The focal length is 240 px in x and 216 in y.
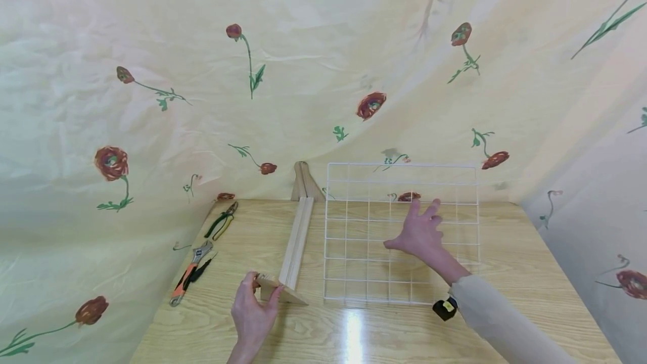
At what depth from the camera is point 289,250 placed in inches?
26.44

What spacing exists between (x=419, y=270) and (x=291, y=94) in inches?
22.09

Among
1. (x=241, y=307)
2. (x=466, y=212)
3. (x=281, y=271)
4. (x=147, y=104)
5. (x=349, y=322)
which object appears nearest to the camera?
(x=241, y=307)

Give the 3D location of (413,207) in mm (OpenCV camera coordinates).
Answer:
(217, 62, 528)

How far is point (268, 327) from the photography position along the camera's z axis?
0.439 m

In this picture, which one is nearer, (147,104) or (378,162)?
(147,104)

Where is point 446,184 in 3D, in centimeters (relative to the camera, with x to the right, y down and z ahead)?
(37.5, 0.7, 68.6)

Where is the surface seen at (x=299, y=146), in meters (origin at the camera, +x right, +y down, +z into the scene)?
(-0.042, -0.107, 0.647)

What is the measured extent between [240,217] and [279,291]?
403 mm

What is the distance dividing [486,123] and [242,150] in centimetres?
60.4

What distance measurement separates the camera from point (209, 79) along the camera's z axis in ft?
1.634

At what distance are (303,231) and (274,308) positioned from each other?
0.284 m

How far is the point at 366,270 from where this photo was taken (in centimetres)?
63.7

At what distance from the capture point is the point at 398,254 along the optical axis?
631mm

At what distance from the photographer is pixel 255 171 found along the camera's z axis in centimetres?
74.9

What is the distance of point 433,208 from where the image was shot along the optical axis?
51.5cm

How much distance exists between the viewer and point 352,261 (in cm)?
64.1

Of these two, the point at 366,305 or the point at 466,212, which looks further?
the point at 466,212

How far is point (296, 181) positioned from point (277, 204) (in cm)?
14.7

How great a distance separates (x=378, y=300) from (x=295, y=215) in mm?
361

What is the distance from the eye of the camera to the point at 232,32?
1.380 feet

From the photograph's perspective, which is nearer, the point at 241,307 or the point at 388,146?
the point at 241,307

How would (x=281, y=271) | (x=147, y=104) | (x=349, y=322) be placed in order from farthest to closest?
1. (x=281, y=271)
2. (x=349, y=322)
3. (x=147, y=104)
